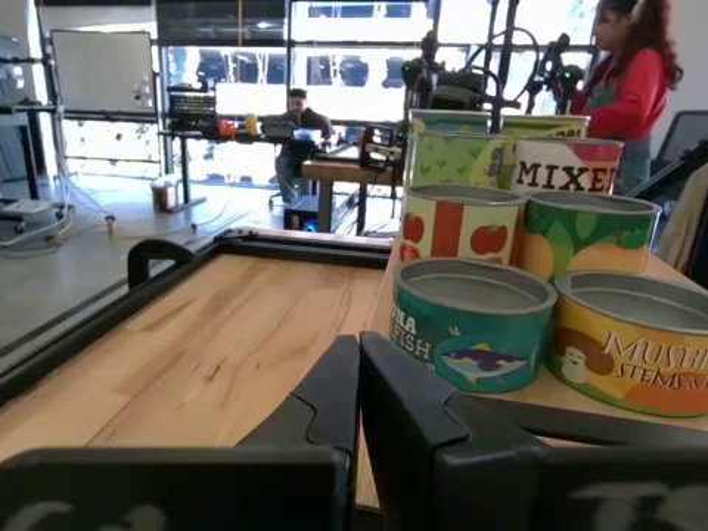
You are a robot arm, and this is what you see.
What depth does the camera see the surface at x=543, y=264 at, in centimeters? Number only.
25.4
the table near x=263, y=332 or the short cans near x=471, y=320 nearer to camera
short cans
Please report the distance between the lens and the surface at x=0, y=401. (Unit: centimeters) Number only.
37.7
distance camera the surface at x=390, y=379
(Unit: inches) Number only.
3.2
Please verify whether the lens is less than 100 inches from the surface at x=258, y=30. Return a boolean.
false
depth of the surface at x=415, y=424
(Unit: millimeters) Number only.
67
